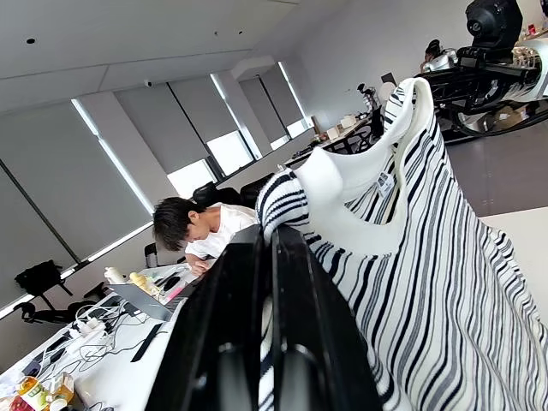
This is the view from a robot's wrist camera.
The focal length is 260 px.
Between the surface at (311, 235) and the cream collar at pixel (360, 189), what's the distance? 54 millimeters
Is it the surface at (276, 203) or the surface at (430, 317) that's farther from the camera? the surface at (430, 317)
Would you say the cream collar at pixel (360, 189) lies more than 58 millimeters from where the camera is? yes
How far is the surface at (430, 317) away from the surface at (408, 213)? 61 millimeters
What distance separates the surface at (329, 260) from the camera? 117 millimeters
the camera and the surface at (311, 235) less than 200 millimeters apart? yes
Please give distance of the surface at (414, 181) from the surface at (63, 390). 1143 millimeters
